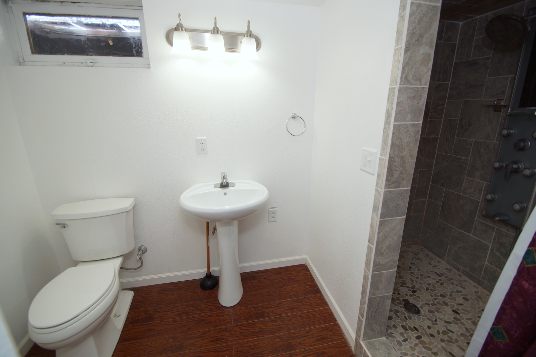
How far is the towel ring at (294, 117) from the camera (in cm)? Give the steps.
Endpoints: (295, 112), (295, 136)
Physical span: about 18.3 cm
Apparent span = 136 - 112 = 24 px
Focal length: about 220 px
Depth = focal length * physical span / apparent span = 220 * 18.3 / 24 = 167.8 cm
